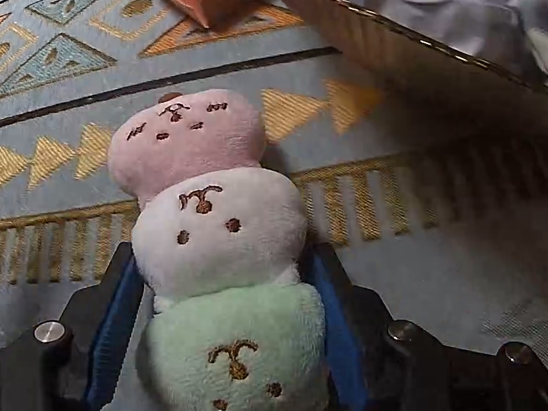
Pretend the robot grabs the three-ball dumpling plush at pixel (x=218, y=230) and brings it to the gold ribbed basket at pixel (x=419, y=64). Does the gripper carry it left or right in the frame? right
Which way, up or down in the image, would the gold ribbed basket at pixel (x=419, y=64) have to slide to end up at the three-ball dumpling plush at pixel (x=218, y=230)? down
